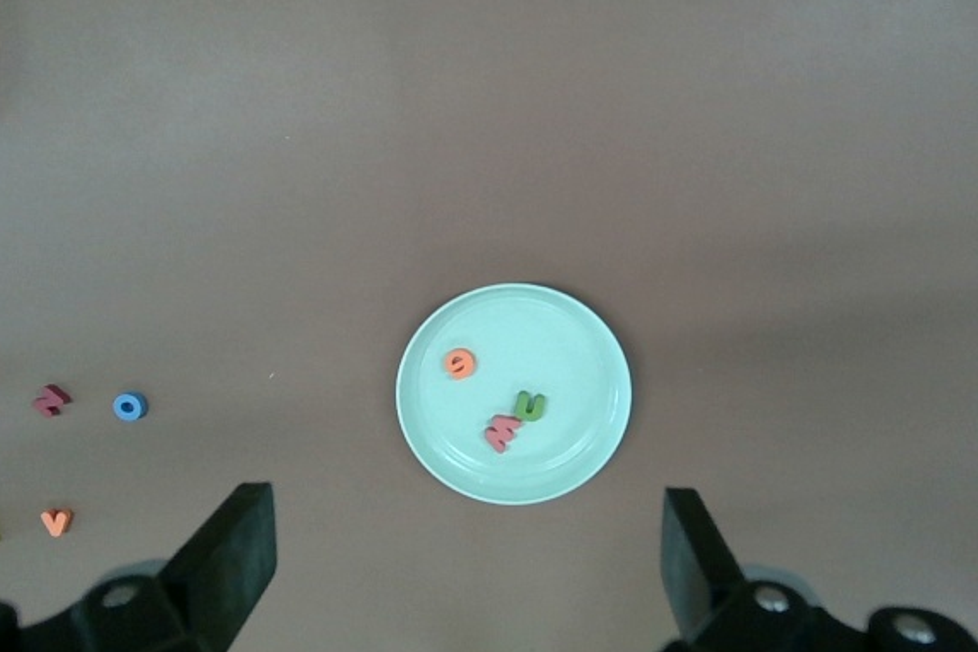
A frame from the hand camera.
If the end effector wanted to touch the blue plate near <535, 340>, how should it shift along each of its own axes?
Right by 2.9 centimeters, down by 5.4 centimeters, forward by 39.9 centimeters
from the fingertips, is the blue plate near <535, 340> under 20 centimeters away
No
